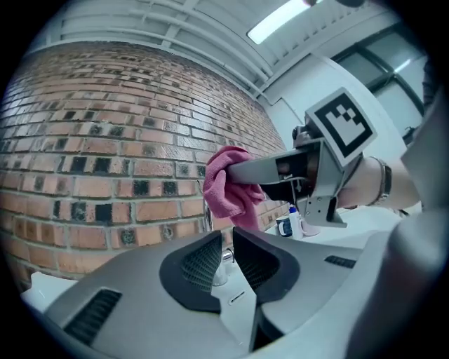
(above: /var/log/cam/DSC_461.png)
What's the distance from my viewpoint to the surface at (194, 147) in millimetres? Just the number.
393
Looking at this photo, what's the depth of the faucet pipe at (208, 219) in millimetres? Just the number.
247
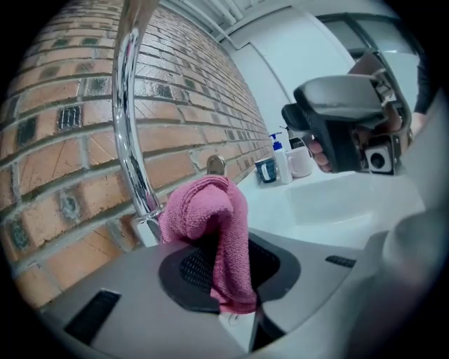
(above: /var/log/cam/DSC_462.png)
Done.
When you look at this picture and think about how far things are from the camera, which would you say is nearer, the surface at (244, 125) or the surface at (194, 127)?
surface at (194, 127)
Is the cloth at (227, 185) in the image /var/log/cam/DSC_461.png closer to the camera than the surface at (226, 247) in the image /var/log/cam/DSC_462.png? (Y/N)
N
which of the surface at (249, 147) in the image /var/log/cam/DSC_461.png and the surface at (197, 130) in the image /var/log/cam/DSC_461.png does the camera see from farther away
surface at (249, 147) in the image /var/log/cam/DSC_461.png
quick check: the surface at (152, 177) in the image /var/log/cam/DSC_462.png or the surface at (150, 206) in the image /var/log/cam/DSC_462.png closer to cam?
surface at (150, 206) in the image /var/log/cam/DSC_462.png
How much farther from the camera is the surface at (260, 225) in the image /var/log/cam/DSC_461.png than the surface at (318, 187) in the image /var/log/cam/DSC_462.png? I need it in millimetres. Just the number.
219
